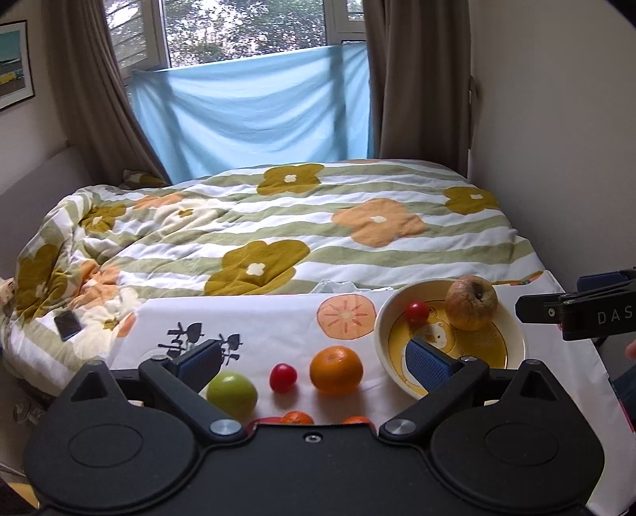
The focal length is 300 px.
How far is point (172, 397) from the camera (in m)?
0.071
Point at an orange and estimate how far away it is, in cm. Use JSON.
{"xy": [336, 370], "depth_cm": 29.7}
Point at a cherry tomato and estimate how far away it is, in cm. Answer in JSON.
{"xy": [283, 378], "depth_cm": 31.6}
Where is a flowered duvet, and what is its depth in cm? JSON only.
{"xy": [302, 222], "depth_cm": 92.7}
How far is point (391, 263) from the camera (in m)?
0.761
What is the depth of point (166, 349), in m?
0.378
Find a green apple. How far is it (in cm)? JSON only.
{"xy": [233, 393], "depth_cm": 27.9}
